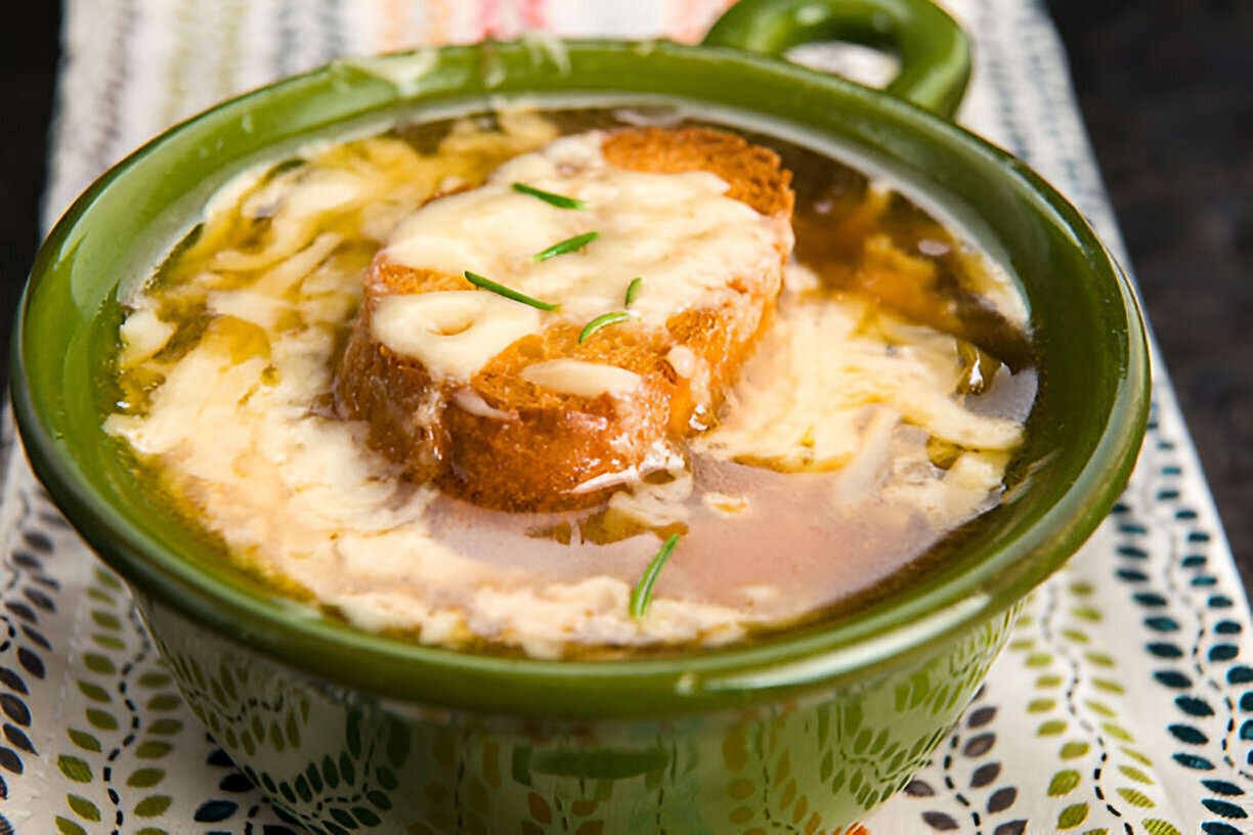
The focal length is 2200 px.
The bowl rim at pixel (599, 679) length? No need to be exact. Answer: 0.12 metres.
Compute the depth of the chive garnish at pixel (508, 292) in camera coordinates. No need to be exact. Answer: 0.28 metres.
